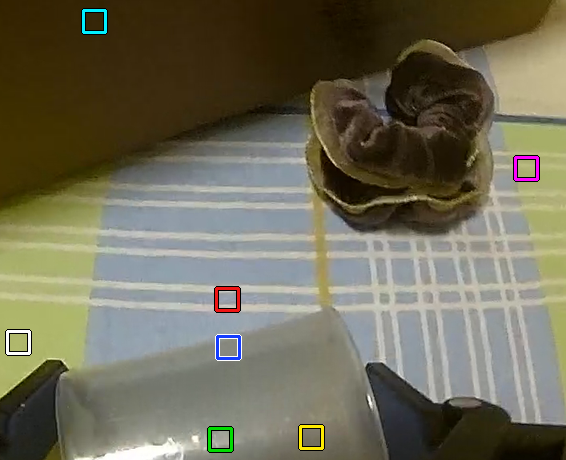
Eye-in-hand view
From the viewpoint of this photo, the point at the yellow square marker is 11.9 centimetres away.
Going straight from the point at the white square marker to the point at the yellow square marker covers 9.4 centimetres.
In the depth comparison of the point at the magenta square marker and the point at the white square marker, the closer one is the point at the white square marker.
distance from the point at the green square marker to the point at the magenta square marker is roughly 15.2 centimetres
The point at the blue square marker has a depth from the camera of 13.4 centimetres.
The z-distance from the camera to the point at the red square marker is 17.5 centimetres.
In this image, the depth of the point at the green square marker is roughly 11.8 centimetres.
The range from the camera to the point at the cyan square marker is 13.5 centimetres.
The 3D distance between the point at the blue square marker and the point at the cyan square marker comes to 8.5 centimetres.
